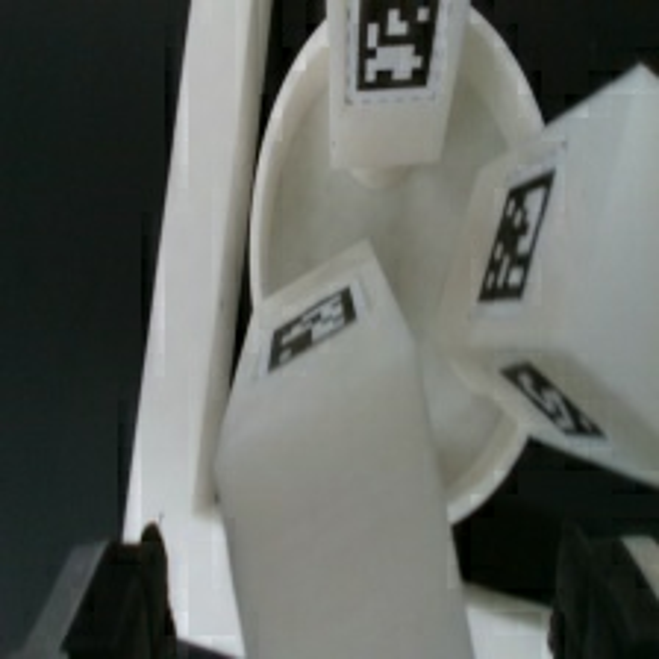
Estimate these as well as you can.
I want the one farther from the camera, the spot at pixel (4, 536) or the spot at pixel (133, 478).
spot at pixel (4, 536)
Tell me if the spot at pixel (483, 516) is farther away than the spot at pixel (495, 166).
yes
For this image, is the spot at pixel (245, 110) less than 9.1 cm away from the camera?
no
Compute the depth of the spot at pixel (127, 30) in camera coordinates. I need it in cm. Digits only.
18.4
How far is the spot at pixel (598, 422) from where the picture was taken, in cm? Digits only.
9.7
